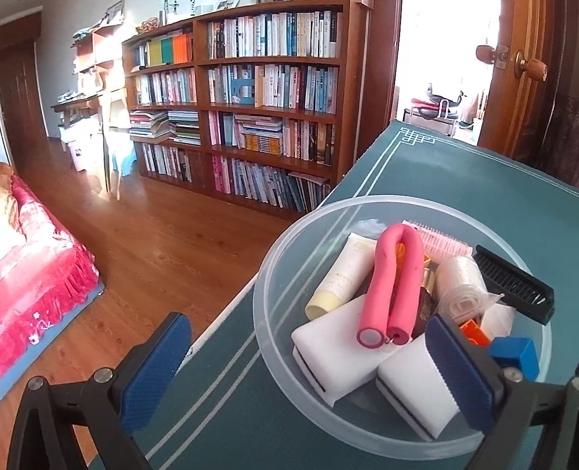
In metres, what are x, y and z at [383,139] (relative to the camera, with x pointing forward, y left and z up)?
(0.464, -0.167, 0.172)

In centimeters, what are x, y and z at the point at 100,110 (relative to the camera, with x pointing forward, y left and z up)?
(158.7, 141.4, 90.4)

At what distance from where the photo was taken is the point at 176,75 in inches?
54.72

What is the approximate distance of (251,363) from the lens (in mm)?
175

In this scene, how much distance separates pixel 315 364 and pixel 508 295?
15.4 cm

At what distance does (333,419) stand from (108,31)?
275.0 cm

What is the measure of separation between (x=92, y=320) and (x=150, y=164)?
1.34 meters

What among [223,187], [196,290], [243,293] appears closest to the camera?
[243,293]

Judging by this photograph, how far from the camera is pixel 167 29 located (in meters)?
1.19

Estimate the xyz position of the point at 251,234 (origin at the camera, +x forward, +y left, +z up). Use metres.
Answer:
(1.419, 0.194, 0.004)

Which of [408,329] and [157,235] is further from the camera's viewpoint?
[157,235]

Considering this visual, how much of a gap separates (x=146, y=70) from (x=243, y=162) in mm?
967

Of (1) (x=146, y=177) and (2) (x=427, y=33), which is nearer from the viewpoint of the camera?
(1) (x=146, y=177)

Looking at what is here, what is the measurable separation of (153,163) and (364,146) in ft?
4.98

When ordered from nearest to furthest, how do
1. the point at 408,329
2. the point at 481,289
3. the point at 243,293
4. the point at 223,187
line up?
1. the point at 408,329
2. the point at 481,289
3. the point at 243,293
4. the point at 223,187

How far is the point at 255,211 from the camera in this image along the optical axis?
1.58 meters

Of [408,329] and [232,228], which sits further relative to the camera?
[232,228]

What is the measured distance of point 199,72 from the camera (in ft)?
4.13

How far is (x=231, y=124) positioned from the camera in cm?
140.2

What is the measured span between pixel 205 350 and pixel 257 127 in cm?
131.6

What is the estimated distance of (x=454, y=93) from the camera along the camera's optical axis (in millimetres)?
2206

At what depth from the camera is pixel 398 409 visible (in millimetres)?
133

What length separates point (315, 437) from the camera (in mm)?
133
